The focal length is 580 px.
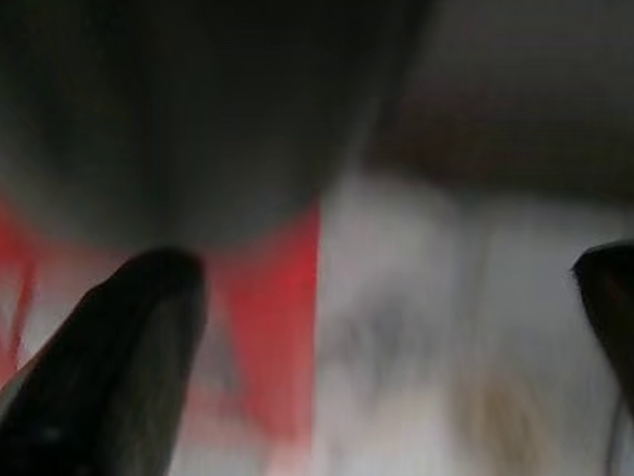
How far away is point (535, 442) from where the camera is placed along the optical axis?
70.6 centimetres

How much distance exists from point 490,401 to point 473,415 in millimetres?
32

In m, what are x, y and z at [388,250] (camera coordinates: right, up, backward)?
(0.103, -0.018, -0.824)

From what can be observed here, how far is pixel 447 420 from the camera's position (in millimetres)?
704

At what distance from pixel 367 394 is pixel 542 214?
409 millimetres

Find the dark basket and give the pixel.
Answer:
(156,87)

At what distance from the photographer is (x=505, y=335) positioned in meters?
0.78

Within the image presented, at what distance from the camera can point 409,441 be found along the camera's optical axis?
0.69 m

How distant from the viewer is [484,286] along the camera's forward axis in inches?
32.23

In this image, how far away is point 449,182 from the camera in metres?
0.85

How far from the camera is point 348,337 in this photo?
0.74m

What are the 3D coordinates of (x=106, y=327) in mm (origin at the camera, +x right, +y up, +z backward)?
(-25, -11, -68)

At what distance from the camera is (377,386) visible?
2.345 ft

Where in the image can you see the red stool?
(269, 327)

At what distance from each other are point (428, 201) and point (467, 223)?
0.222 feet

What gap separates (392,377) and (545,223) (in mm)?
362
